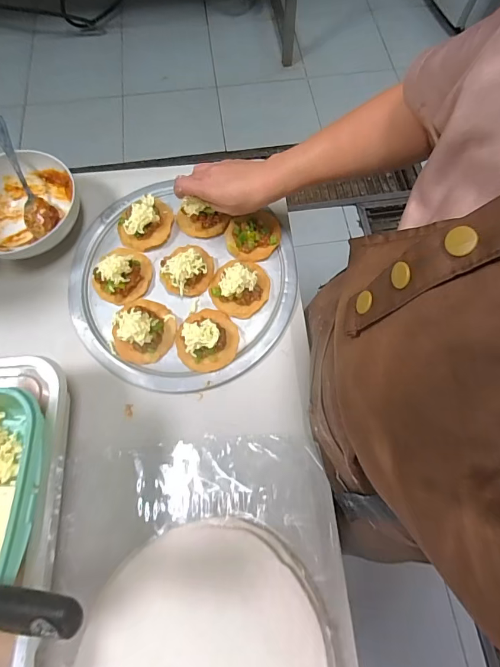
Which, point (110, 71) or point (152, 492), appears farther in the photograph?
point (110, 71)

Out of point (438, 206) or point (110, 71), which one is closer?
point (438, 206)

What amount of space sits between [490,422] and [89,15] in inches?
92.85

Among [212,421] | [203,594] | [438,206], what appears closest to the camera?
[438,206]

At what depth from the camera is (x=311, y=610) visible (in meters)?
0.464

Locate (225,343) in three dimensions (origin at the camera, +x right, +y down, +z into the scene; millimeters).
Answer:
(-30, 3, 526)

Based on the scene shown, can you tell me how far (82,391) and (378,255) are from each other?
434 mm

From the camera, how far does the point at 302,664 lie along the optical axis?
456 millimetres

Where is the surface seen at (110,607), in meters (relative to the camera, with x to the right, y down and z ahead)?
(-0.141, 0.267, 0.486)

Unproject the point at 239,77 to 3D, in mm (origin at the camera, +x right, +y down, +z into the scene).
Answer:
(-48, -1210, 1631)

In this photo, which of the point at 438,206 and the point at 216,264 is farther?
the point at 216,264

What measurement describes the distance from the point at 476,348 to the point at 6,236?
62.4 centimetres

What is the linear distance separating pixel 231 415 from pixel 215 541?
12.7 centimetres

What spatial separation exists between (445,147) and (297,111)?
1854 millimetres

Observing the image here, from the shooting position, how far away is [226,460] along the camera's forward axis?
51.8 centimetres

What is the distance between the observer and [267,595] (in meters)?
0.468

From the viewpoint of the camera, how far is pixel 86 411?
0.538m

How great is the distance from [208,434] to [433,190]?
401mm

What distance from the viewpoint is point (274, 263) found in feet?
1.838

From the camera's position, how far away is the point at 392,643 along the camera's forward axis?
131.1cm

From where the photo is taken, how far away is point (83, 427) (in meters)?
0.535

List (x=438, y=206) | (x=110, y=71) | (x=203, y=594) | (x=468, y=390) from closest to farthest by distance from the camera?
1. (x=468, y=390)
2. (x=438, y=206)
3. (x=203, y=594)
4. (x=110, y=71)

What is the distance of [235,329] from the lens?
53.9 centimetres
